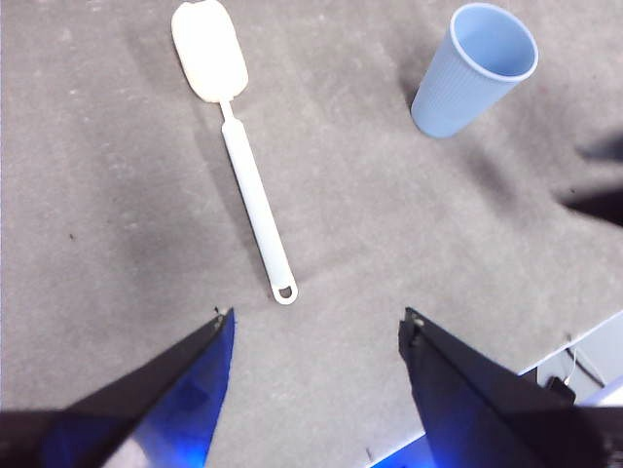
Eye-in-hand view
**Is the point at x=15, y=253 less than 200 mm away from where the picture was taken? Yes or no?**
No

**Less than 260 mm from the camera: is that where the cup brush at x=243, y=146 is? Yes or no?**
No

**Let me know the depth of the point at x=131, y=250. (Unit: millimeters)**
354 mm

**Depth to the point at x=493, y=124, please. (Unit: millimeters)**
490 mm

**How far from the camera would you say the point at x=456, y=81 is in millimeters?**
366 mm

**What's the length of the vector from the point at x=500, y=129 to the point at x=381, y=162 in millimeters?**
157 mm

**What is the depth value of the point at x=500, y=129 in millimeters?**
490 mm

**If you measured straight from the point at x=456, y=81 to the cup brush at x=243, y=146 with a ruler, what would you get in millimeters?**
187 mm

